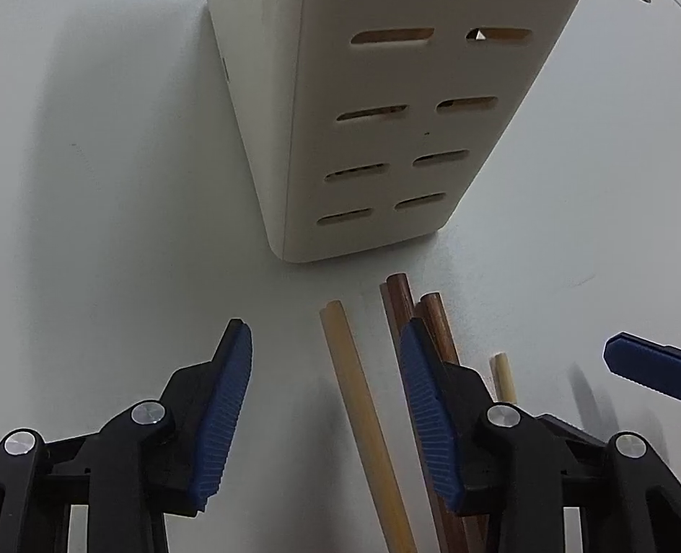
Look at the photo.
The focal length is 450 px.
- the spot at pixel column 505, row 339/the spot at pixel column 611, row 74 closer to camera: spot at pixel column 505, row 339
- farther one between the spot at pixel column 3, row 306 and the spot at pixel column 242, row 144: spot at pixel column 242, row 144
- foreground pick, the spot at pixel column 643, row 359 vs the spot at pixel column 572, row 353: spot at pixel column 643, row 359
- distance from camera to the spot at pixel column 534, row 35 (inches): 3
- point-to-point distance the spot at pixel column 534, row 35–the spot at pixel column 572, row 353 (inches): 5
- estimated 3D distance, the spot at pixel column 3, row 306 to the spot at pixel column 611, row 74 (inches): 15
